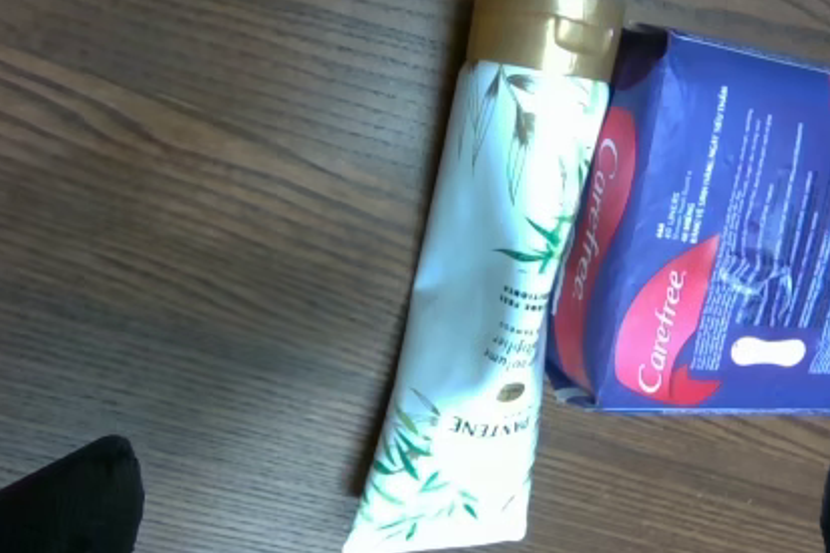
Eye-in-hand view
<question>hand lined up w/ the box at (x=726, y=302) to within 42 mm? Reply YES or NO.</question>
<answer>NO</answer>
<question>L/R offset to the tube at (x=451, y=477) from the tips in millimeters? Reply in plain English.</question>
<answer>Seen from the wrist camera, the tube is offset from the fingertips by 7 mm to the left.</answer>
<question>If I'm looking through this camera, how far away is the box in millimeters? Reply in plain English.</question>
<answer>Measured from the camera, the box is 210 mm away.</answer>
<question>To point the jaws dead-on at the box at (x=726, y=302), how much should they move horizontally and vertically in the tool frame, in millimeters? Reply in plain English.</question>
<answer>In the gripper's frame, pointing the fingers straight at the box at (x=726, y=302) calls for a shift of 82 mm to the right and 37 mm down.</answer>
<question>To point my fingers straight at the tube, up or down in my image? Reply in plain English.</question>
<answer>In the camera picture, the vertical way to aim at the tube is down.</answer>
